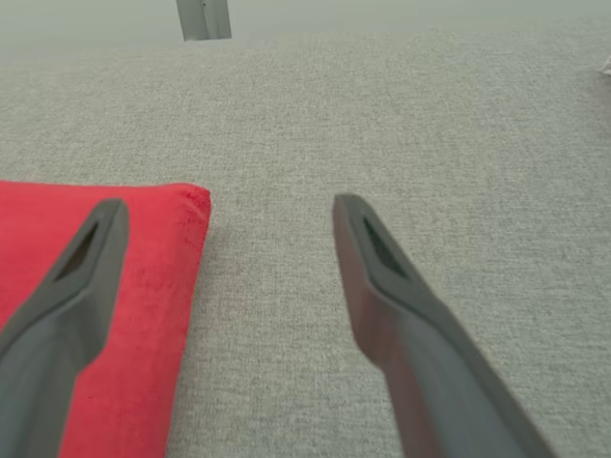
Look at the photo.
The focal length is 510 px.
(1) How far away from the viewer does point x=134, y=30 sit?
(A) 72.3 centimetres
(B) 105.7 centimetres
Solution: A
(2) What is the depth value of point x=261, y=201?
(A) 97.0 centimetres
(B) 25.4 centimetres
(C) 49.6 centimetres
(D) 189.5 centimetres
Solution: B
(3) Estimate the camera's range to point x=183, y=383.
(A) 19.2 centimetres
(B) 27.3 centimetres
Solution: A
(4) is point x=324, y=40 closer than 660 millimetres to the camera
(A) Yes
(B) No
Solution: A
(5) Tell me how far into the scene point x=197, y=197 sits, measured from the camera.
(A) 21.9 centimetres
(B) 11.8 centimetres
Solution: A
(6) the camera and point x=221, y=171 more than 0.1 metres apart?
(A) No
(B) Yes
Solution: B
